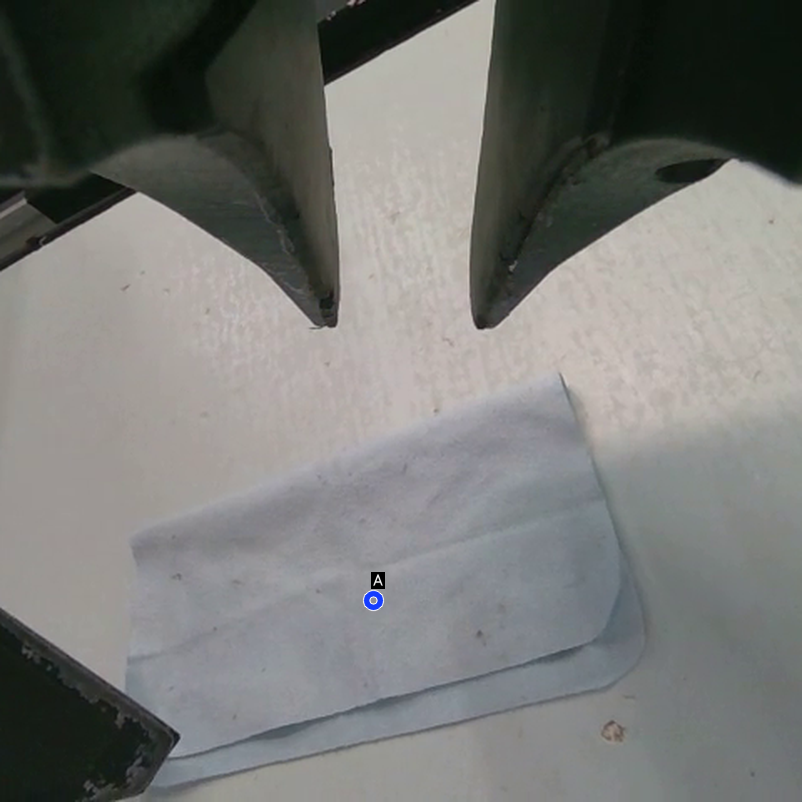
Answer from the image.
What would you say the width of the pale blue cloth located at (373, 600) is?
Approximately 0.072m.

